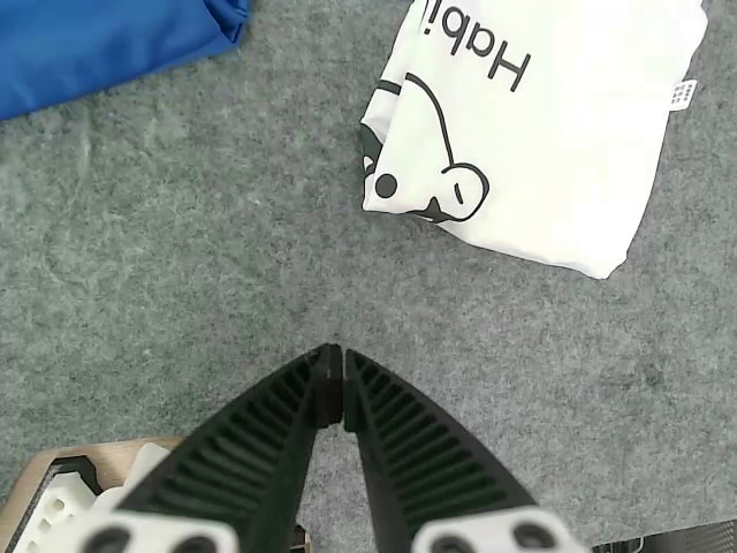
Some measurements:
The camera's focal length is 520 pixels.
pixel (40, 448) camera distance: 236 millimetres
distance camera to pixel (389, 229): 263 millimetres
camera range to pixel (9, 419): 232 millimetres
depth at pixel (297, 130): 246 millimetres
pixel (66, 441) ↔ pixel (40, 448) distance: 11 millimetres
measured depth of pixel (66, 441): 238 millimetres
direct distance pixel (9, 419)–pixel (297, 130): 185 millimetres
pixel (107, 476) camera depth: 248 millimetres
